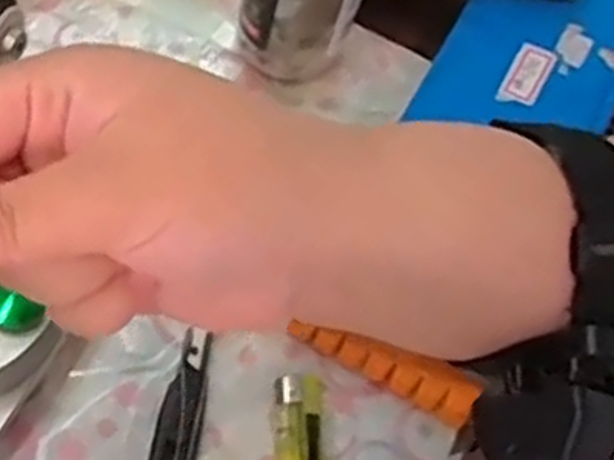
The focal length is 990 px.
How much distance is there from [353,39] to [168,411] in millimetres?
201

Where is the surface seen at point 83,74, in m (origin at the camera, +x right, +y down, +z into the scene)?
(-0.055, -0.038, 0.243)

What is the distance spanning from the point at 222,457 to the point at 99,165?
0.20 m

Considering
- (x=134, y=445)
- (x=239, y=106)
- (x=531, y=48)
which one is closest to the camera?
(x=239, y=106)

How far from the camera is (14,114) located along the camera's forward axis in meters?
0.24

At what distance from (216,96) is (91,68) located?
3.2cm

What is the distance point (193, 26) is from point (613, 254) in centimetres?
26.8

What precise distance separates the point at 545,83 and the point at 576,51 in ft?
0.07

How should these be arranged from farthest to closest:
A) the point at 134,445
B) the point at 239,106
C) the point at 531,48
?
the point at 531,48 → the point at 134,445 → the point at 239,106

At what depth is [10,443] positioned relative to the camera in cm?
37.6

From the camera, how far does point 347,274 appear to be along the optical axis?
0.828ft

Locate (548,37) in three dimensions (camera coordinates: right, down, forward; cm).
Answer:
(10.9, -8.8, 49.3)

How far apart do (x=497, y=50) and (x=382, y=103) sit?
0.06 m

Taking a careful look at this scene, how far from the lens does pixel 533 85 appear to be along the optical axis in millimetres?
485

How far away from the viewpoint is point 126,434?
383 mm

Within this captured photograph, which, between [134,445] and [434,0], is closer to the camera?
[134,445]

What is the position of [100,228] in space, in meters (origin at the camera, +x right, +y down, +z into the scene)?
(-0.048, -0.001, 0.227)

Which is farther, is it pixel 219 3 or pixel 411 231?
pixel 219 3

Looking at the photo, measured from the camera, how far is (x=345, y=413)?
0.41 metres

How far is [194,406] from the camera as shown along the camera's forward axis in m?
0.40

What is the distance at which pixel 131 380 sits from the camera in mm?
394

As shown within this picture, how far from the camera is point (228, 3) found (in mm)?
500

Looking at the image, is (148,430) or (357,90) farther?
(357,90)
